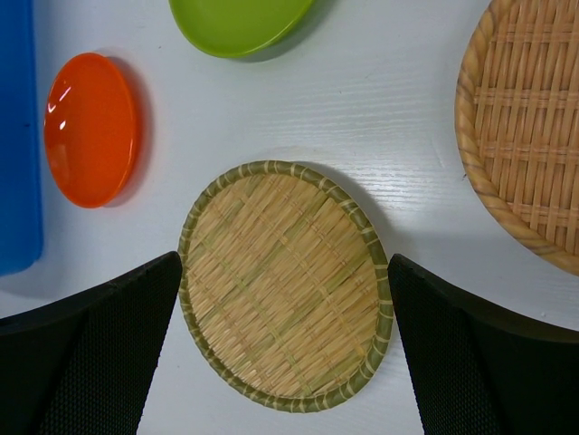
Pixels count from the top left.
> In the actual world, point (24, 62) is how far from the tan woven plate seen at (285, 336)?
0.426 metres.
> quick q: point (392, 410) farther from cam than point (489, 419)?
Yes.
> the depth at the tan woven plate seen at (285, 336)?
0.259 metres.
